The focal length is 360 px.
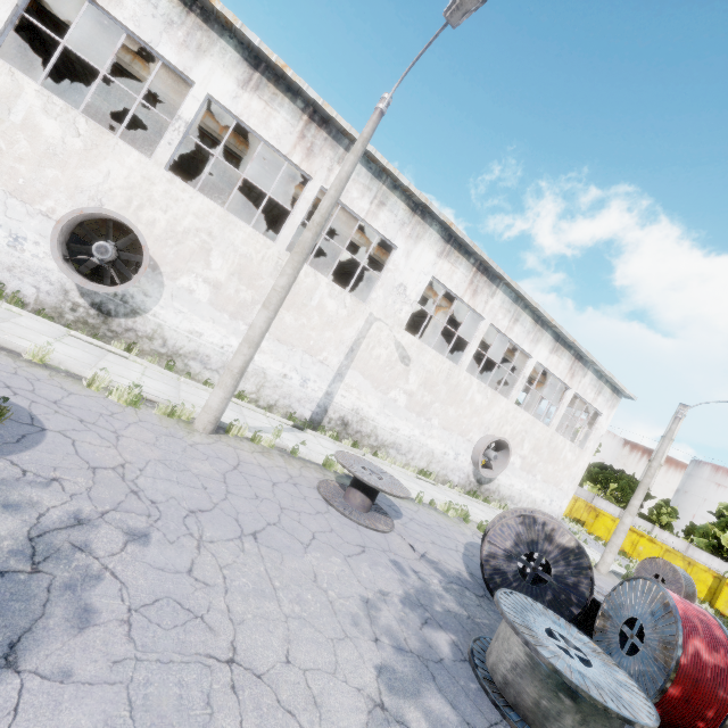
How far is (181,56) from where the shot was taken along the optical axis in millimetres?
10328

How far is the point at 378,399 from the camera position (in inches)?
609

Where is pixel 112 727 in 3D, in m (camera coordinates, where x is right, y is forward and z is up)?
(-1.64, 2.38, -2.37)

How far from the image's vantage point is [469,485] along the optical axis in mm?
18938

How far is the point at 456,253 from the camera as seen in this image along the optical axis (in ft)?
51.6

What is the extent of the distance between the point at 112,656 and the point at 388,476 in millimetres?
7156

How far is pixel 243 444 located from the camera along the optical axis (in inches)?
348

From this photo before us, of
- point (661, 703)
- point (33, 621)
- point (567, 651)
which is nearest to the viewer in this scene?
point (33, 621)

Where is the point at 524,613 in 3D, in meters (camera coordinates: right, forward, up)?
(2.37, 5.36, -3.67)

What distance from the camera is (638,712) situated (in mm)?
4238

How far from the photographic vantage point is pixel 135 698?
2.60m

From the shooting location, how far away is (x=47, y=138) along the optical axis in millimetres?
9469

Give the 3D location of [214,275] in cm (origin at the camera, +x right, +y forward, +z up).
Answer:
(-485, 1180, 286)

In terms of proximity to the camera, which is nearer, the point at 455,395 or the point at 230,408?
the point at 230,408

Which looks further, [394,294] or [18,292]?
[394,294]

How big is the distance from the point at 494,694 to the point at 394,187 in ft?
47.1

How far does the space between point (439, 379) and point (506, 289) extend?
546cm

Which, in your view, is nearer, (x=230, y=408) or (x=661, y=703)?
(x=661, y=703)

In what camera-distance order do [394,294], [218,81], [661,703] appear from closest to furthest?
[661,703] → [218,81] → [394,294]

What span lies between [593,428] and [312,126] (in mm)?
22999

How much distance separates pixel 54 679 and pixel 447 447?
16.6 meters

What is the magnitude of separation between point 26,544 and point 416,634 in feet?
15.5

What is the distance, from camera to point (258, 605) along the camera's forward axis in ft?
13.3
